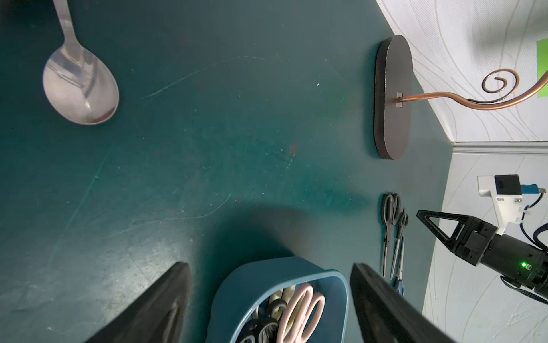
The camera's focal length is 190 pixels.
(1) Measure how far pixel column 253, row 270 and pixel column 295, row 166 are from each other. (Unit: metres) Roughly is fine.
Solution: About 0.13 metres.
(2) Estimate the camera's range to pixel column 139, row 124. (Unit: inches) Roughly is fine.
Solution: 6 inches.
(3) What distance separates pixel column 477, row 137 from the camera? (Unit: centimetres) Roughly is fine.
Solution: It's about 62 centimetres away.
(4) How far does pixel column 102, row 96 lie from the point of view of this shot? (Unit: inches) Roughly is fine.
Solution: The camera is 5 inches from pixel column 102, row 96.
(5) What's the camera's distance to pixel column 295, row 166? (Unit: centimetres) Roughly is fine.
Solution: Looks like 25 centimetres.
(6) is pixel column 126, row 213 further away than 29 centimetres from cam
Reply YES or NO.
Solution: NO.
